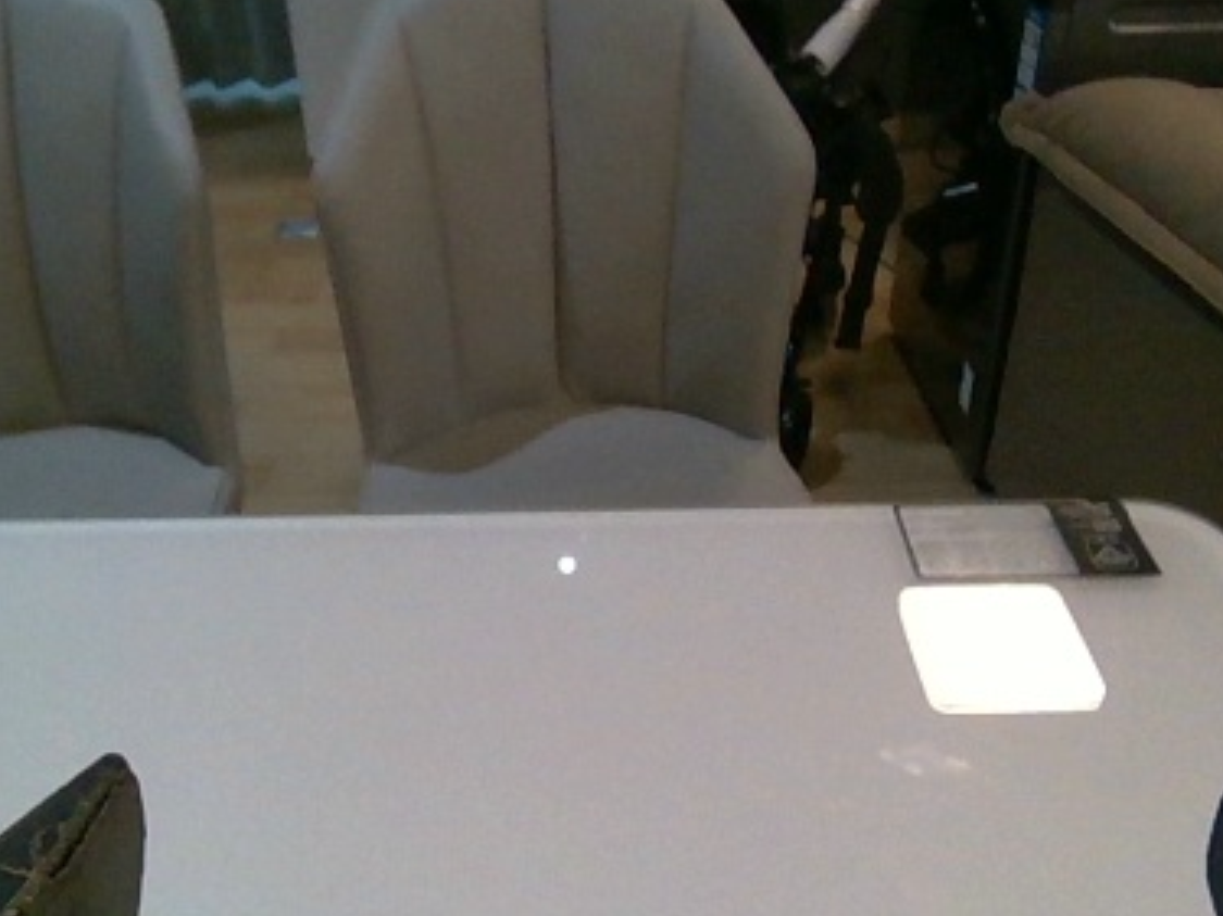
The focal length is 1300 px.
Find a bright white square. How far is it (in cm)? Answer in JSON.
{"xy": [999, 650], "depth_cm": 68.5}
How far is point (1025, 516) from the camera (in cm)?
79.5
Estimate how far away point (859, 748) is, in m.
0.62
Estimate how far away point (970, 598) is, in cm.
72.4
